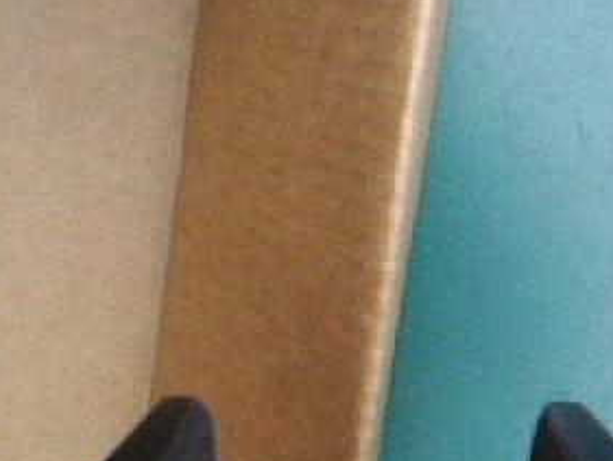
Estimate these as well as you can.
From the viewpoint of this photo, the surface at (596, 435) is 11 cm away.
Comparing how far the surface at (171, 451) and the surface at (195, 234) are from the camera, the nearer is the surface at (171, 451).
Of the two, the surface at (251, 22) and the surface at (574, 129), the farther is the surface at (574, 129).
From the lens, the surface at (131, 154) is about 26 cm away.
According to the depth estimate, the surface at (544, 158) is 25 cm from the camera.
